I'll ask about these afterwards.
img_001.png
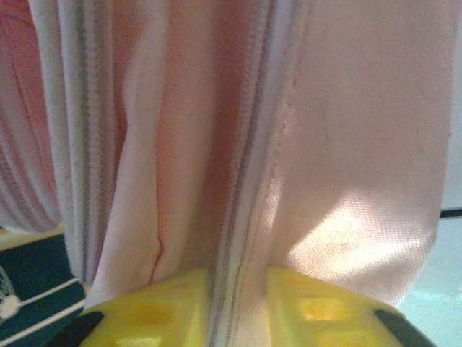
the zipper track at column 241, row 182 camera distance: 7.9 cm
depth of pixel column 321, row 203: 8.7 cm
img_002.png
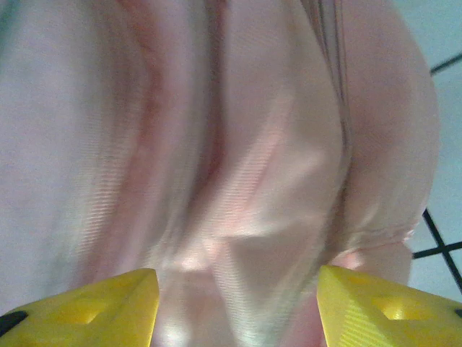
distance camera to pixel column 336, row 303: 7.8 cm
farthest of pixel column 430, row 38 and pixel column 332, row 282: pixel column 430, row 38
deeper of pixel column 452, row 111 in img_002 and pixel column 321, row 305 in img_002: pixel column 452, row 111 in img_002
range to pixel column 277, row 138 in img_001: 7.7 cm
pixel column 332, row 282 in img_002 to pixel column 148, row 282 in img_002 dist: 5.4 cm
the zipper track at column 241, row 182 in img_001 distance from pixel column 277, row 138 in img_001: 1.5 cm
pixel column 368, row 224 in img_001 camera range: 8.9 cm
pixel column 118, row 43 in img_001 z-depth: 6.4 cm
